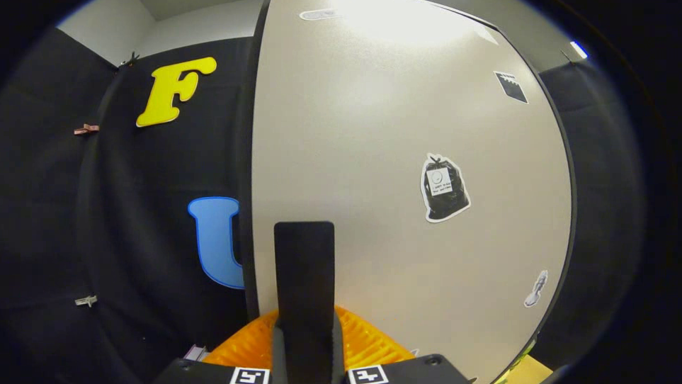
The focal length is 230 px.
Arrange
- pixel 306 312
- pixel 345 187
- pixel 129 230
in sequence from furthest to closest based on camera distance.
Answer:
pixel 129 230 > pixel 345 187 > pixel 306 312

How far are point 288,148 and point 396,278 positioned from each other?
128 mm

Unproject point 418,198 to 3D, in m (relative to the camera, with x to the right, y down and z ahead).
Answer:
(0.055, 0.005, 0.158)

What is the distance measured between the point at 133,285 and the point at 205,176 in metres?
0.433

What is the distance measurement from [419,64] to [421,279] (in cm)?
20.2

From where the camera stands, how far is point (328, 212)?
14.9 cm

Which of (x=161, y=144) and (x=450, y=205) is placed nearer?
(x=450, y=205)

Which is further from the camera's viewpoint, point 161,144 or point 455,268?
point 161,144

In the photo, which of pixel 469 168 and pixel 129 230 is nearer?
pixel 469 168

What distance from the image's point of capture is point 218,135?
0.576 meters

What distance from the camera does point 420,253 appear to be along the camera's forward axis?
155mm

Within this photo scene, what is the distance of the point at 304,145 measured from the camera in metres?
0.152

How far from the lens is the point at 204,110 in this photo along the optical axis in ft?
1.879

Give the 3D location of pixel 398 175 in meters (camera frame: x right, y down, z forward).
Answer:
(0.040, -0.014, 0.158)

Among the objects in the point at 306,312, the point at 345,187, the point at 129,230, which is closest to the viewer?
the point at 306,312

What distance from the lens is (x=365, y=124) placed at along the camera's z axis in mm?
158

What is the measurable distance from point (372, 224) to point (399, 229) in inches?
0.76

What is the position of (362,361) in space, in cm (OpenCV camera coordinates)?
(1.2, 8.1, 7.3)

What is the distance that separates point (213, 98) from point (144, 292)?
2.279 feet

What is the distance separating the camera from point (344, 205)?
0.151 meters

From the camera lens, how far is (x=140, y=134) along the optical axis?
1.652 feet

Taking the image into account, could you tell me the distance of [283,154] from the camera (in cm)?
15.0

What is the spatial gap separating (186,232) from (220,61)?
660 mm
